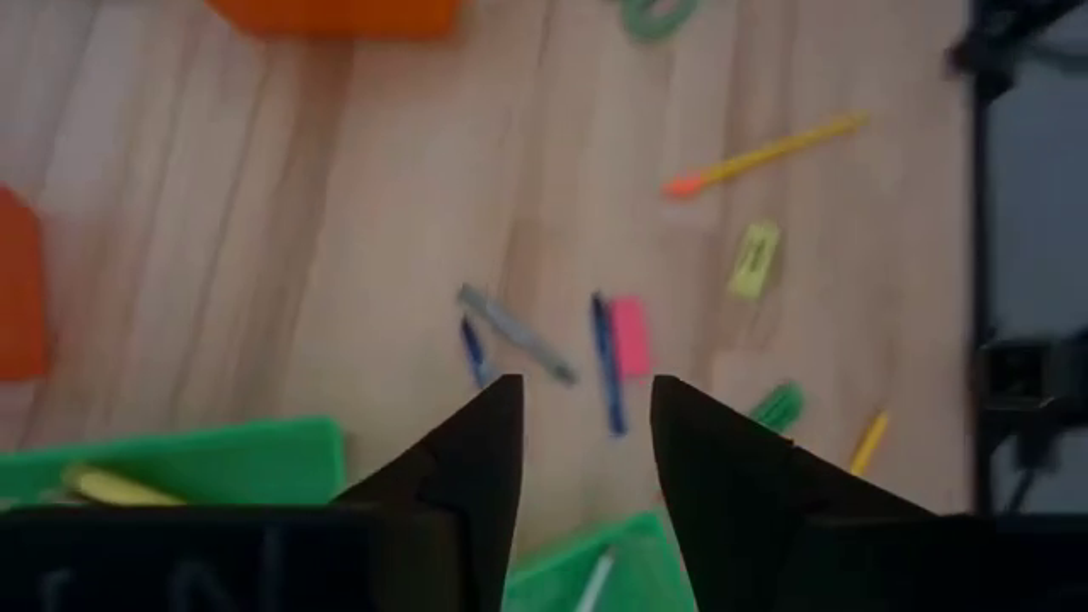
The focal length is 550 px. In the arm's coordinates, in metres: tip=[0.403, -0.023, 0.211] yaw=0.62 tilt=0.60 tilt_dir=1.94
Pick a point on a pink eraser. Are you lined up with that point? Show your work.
Pink eraser: pixel (629, 322)
Going straight down, the gripper lands at: (502, 429)
Gap right in the image ≈ 0.077 m
Gap up in the image ≈ 0.065 m
Image right, in the arm's axes = (cos(yaw), sin(yaw)) = (cos(0.62), sin(0.62)) = (0.814, 0.581)
Image up, in the arm's axes = (-sin(yaw), cos(yaw)) = (-0.581, 0.814)
Move = gap right · image right + gap up · image up = 0.077 · (0.814, 0.581) + 0.065 · (-0.581, 0.814) = (0.025, 0.098) m
New position = tip + move = (0.403, -0.023) + (0.025, 0.098) = (0.428, 0.075) m
Length of the move = √(0.025² + 0.098²) = 0.101 m
Lined up (within 0.02 m)? 0.101 ≥ 0.02, so no
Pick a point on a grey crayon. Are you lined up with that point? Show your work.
Grey crayon: pixel (473, 300)
Going straight down, the gripper lands at: (502, 429)
Gap right in the image ≈ -0.019 m
Gap up in the image ≈ 0.075 m
Image right, in the arm's axes = (cos(yaw), sin(yaw)) = (cos(0.62), sin(0.62)) = (0.814, 0.581)
Image up, in the arm's axes = (-sin(yaw), cos(yaw)) = (-0.581, 0.814)
Move = gap right · image right + gap up · image up = -0.019 · (0.814, 0.581) + 0.075 · (-0.581, 0.814) = (-0.059, 0.050) m
New position = tip + move = (0.403, -0.023) + (-0.059, 0.050) = (0.344, 0.027) m
Length of the move = √((-0.059)² + 0.050²) = 0.077 m
Lined up (within 0.02 m)? 0.077 ≥ 0.02, so no
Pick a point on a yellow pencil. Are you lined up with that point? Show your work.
Yellow pencil: pixel (685, 186)
Going straight down, the gripper lands at: (502, 429)
Gap right in the image ≈ 0.116 m
Gap up in the image ≈ 0.156 m
Image right, in the arm's axes = (cos(yaw), sin(yaw)) = (cos(0.62), sin(0.62)) = (0.814, 0.581)
Image up, in the arm's axes = (-sin(yaw), cos(yaw)) = (-0.581, 0.814)
Move = gap right · image right + gap up · image up = 0.116 · (0.814, 0.581) + 0.156 · (-0.581, 0.814) = (0.004, 0.194) m
New position = tip + move = (0.403, -0.023) + (0.004, 0.194) = (0.407, 0.171) m
Length of the move = √(0.004² + 0.194²) = 0.194 m
Lined up (within 0.02 m)? 0.194 ≥ 0.02, so no
